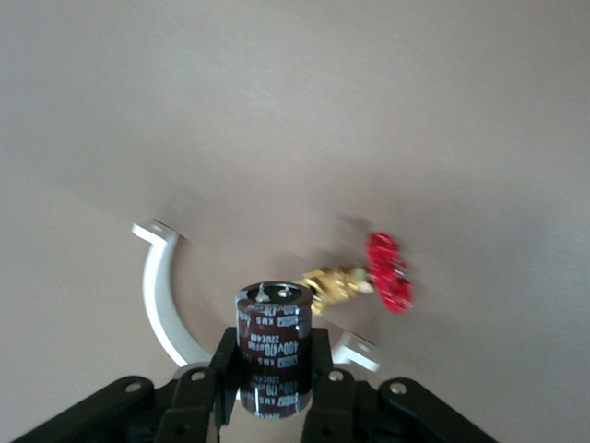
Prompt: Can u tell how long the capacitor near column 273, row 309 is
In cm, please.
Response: 5.3cm

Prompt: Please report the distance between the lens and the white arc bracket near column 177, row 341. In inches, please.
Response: 11.0in

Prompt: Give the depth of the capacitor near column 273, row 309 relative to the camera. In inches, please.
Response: 5.1in

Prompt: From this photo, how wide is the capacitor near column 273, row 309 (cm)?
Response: 2.7cm

